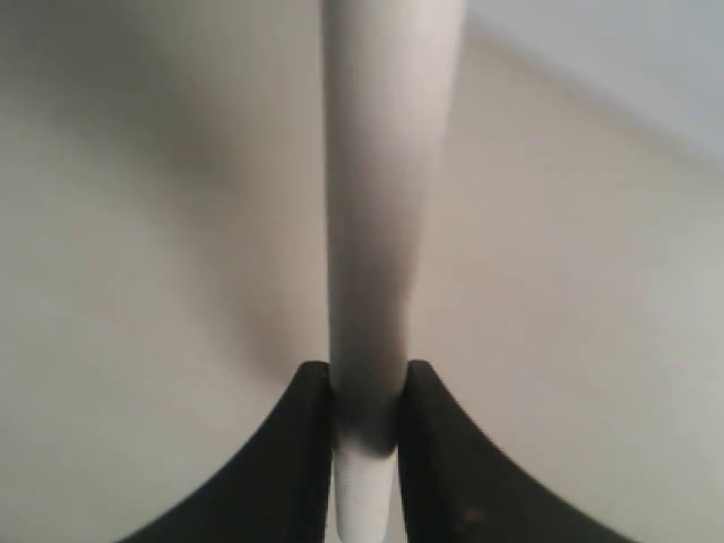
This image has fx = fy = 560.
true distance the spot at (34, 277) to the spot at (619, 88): 18 centimeters
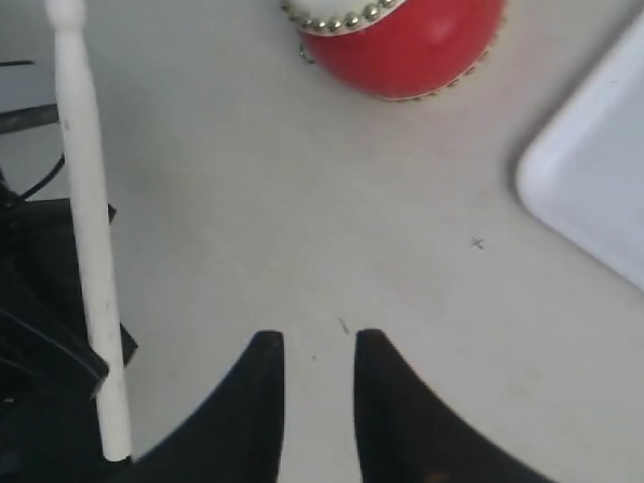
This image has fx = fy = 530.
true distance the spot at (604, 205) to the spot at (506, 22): 14 centimeters
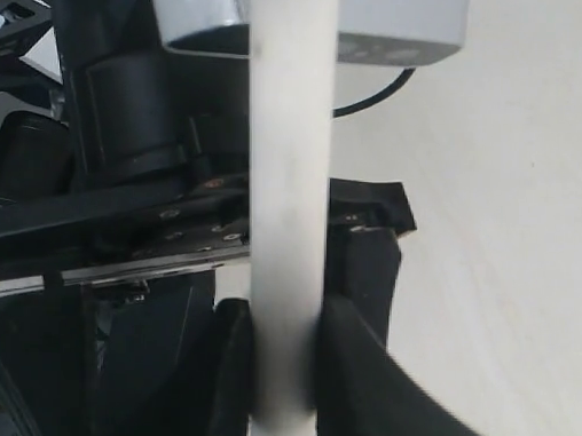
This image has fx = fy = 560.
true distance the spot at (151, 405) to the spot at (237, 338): 2 centimeters
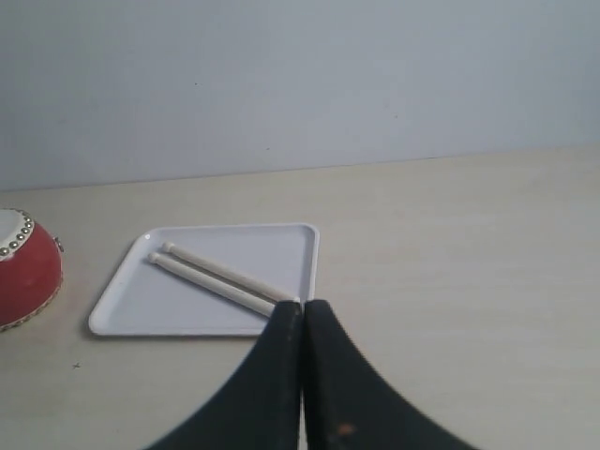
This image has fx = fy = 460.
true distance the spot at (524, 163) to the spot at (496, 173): 5 centimeters
